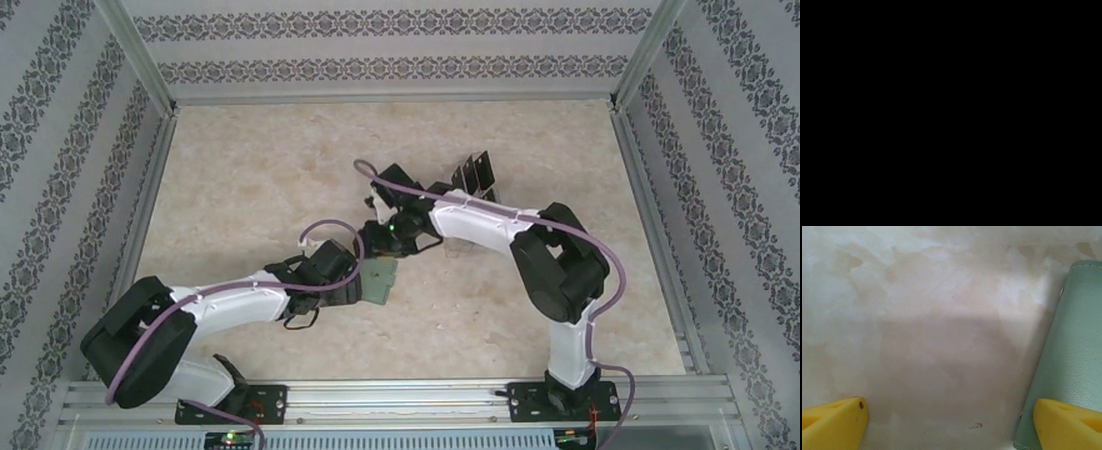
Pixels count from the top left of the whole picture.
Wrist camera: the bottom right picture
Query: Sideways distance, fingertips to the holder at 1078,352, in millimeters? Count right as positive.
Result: 65
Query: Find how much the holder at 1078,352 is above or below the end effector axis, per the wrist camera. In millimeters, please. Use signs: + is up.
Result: 25
